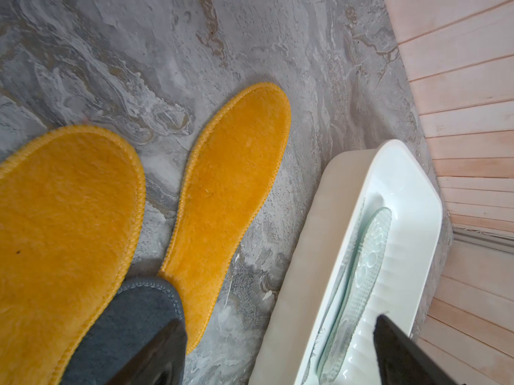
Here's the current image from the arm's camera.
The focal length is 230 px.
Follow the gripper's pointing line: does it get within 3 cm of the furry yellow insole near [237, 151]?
No.
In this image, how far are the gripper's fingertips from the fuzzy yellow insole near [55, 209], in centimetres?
Something like 13.7 cm.
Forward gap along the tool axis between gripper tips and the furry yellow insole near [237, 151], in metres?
About 0.123 m along the axis.
